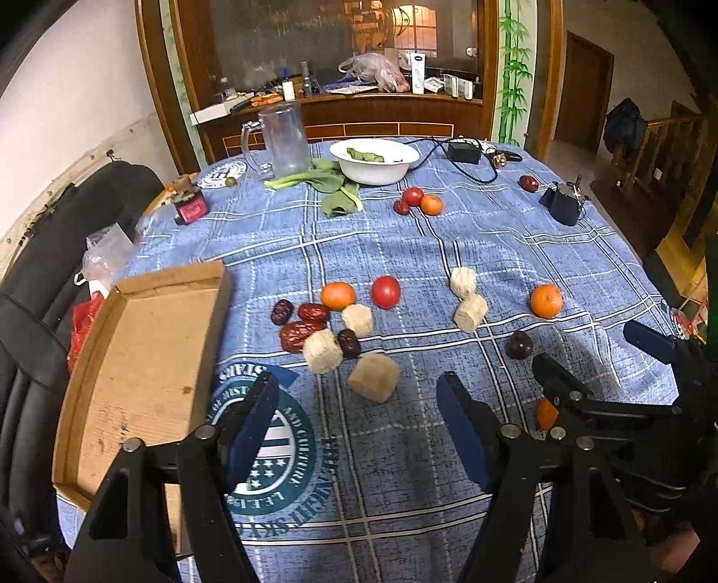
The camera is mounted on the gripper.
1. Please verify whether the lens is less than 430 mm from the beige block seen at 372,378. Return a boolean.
true
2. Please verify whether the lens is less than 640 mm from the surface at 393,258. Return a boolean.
true
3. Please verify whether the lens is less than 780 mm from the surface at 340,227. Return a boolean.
true
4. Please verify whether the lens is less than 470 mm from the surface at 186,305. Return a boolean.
true
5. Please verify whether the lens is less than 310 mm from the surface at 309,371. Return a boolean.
true
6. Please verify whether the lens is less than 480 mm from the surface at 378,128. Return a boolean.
false
